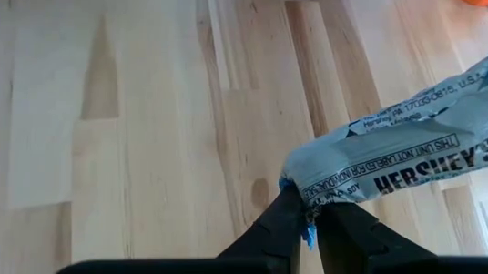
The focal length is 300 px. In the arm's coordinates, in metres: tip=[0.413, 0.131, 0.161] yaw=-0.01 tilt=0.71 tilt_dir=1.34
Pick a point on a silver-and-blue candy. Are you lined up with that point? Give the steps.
Silver-and-blue candy: pixel (414, 156)
Spot straight below the gripper: (312, 196)
Gap right in the image ≈ 0.023 m
Gap up in the image ≈ 0.007 m
Image right, in the arm's axes = (cos(yaw), sin(yaw)) = (cos(-0.01), sin(-0.01)) = (1.000, -0.010)
Image up, in the arm's axes = (-sin(yaw), cos(yaw)) = (0.010, 1.000)
Move = gap right × image right + gap up × image up = 0.023 × (1.000, -0.010) + 0.007 × (0.010, 1.000) = (0.023, 0.007) m
Target = tip + move = (0.413, 0.131) + (0.023, 0.007) = (0.436, 0.138) m
Length of the move = √(0.023² + 0.007²) = 0.024 m
Lined up (within 0.02 m)? 0.024 ≥ 0.02, so no
